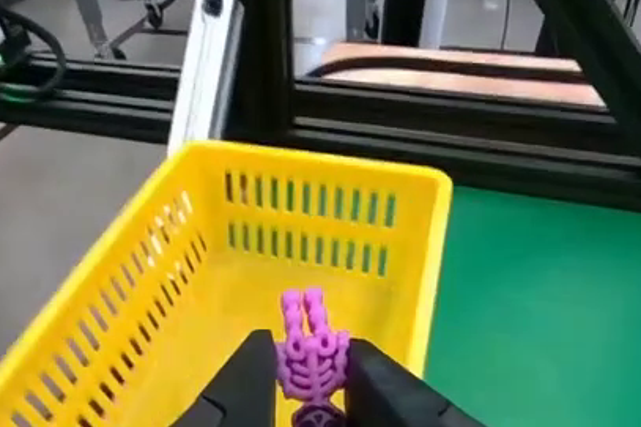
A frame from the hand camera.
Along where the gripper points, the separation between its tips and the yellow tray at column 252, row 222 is 119 mm.
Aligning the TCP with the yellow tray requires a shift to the left.
